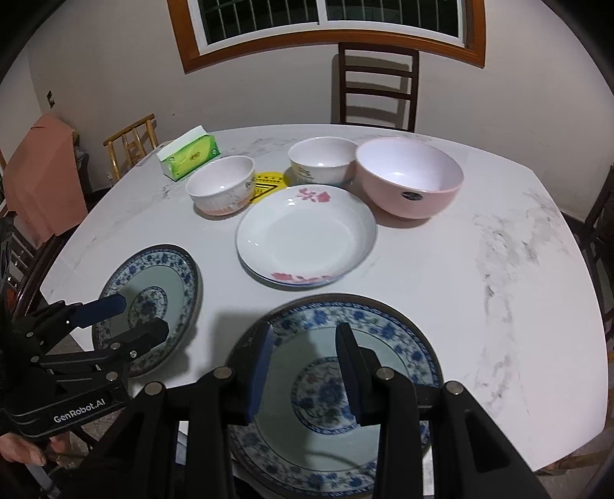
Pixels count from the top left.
Guess how far pixel x=375, y=256 is from the lens. Tell me briefly.
=> 27.7 cm from the camera.
camera to pixel x=119, y=298 distance pls
Tell me briefly.
=> Looks like 16.3 cm.
Find the real distance, not the image one, between pixel x=119, y=298 and pixel x=389, y=316. Tell me briefly.
=> It's about 25.1 cm.
Determine the distance from pixel x=375, y=256 to pixel x=161, y=356. Tell me briefly.
=> ~27.3 cm
